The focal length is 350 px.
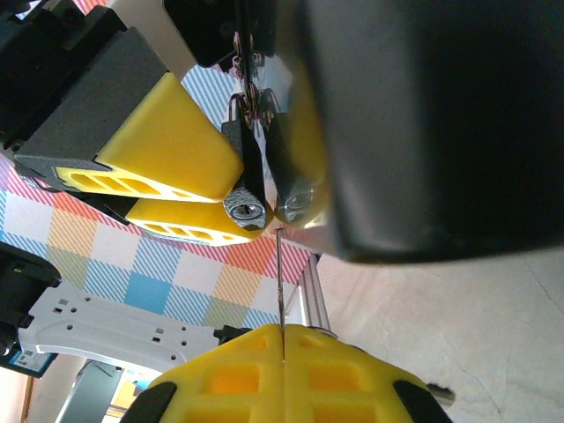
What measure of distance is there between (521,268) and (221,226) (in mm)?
197

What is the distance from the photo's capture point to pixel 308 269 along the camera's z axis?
0.689 meters

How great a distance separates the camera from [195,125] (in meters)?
0.103

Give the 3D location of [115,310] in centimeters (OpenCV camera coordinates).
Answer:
(-18.0, 10.9, 38.3)

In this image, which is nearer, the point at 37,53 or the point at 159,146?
the point at 159,146

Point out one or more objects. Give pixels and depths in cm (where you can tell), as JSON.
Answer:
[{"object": "thin silver key", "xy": [279, 273]}, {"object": "padlock", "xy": [246, 198], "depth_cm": 11.6}]

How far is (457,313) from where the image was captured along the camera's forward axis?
25.9 centimetres

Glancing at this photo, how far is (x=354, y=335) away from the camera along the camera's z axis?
0.407 m

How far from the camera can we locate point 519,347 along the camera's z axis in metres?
0.202

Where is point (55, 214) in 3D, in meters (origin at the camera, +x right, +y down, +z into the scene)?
(-0.436, 0.004, 0.675)

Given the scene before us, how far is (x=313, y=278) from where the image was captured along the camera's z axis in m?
0.641

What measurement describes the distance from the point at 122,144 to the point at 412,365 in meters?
0.289

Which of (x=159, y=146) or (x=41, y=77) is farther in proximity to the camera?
(x=41, y=77)

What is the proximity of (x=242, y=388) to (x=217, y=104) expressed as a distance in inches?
23.07

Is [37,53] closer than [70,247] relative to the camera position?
Yes

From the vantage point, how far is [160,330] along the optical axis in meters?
0.386

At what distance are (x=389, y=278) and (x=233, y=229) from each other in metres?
0.281

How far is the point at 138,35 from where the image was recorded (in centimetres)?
11.0
